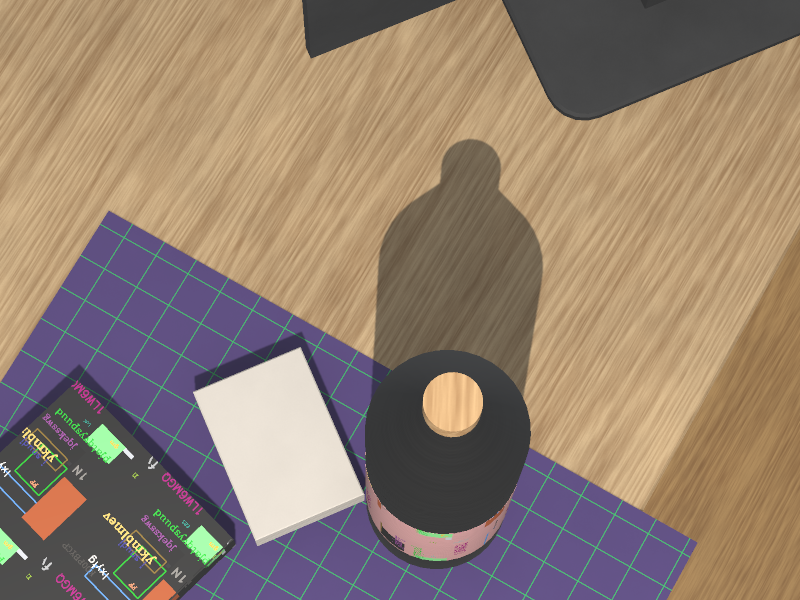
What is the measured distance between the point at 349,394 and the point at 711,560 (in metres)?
0.914

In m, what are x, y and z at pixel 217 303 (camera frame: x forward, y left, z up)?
(1.479, 0.117, -0.002)

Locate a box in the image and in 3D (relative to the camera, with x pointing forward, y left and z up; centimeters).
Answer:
[279, 446], at (143.1, 7.5, -9.1)

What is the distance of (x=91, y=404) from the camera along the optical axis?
143.6cm

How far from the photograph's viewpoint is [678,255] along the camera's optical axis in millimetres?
1492

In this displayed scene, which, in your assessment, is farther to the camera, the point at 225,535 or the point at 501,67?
the point at 501,67

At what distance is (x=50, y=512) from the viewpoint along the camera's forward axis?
1420 mm

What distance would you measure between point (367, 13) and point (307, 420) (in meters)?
0.254

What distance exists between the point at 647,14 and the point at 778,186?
14.2 centimetres

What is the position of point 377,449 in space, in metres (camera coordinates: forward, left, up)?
(1.213, 0.012, -0.078)

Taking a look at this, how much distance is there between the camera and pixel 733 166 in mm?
1506

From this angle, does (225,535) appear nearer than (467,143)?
Yes

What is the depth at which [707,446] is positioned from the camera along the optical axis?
91.28 inches

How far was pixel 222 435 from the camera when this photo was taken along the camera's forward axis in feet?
4.698

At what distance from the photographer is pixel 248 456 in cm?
142.9

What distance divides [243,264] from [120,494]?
17.2cm

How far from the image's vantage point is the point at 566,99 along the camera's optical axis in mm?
1505
